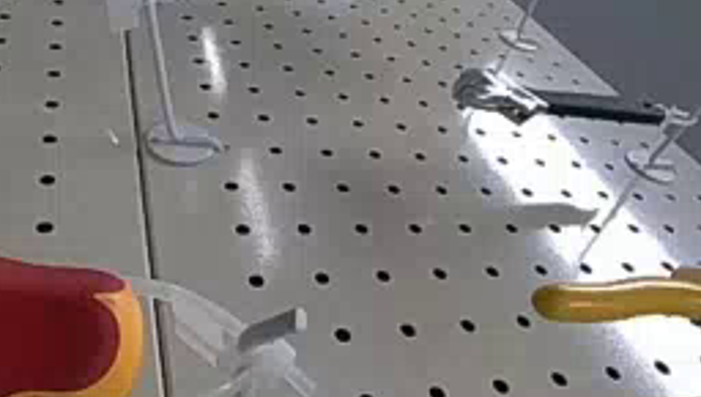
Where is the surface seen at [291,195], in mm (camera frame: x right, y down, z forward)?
(-29, -1, 287)

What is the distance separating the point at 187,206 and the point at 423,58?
0.261 m

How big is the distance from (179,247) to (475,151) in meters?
0.202

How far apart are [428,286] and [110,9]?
180 millimetres

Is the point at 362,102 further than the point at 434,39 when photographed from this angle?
No

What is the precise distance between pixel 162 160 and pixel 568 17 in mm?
1214

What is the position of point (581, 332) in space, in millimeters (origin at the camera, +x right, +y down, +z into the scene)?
(103, 60, 278)

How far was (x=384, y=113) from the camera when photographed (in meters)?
0.374

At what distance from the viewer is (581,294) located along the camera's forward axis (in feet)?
0.609

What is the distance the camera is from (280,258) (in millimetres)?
253

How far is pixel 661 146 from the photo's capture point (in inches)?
16.57

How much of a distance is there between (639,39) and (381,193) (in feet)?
3.753

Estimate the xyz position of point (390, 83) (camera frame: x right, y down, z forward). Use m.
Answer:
(0.026, -0.078, 0.410)

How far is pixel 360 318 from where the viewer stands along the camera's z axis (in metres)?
0.241

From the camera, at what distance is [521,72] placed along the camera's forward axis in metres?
0.497

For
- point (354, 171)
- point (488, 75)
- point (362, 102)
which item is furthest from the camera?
point (362, 102)

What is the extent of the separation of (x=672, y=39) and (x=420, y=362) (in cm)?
121.0

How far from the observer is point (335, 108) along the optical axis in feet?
1.190

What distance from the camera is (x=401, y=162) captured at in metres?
0.338

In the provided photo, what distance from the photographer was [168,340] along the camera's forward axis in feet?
0.672

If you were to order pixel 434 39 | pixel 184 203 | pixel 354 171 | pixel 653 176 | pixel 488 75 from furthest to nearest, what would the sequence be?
pixel 434 39 → pixel 653 176 → pixel 488 75 → pixel 354 171 → pixel 184 203

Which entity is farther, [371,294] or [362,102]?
[362,102]

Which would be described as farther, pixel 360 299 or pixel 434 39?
pixel 434 39
